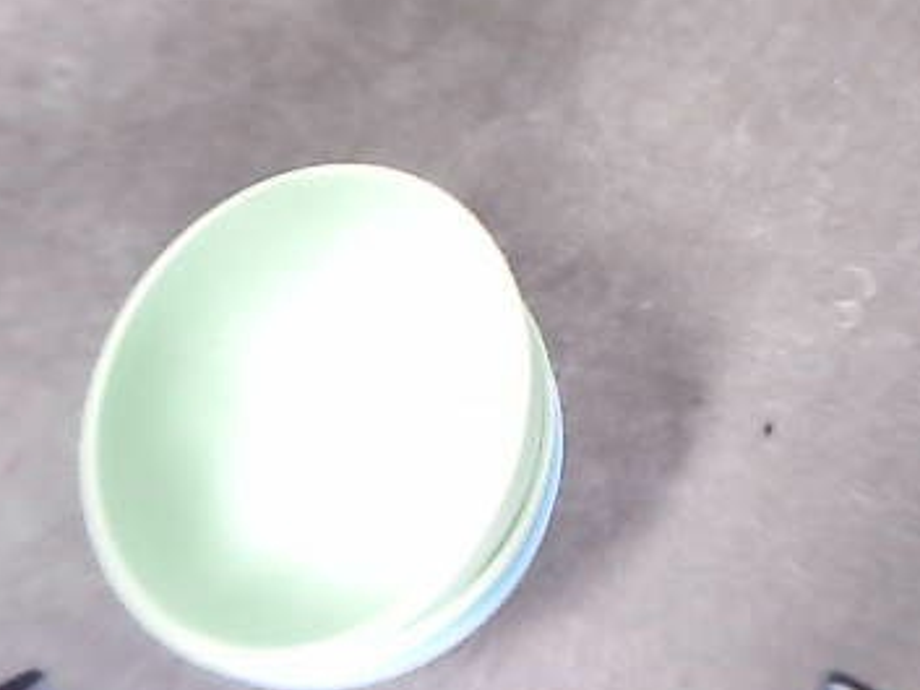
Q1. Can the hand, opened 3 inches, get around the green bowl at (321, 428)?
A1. no

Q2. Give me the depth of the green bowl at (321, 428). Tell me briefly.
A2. In camera coordinates, the green bowl at (321, 428) has a depth of 14.5 inches.

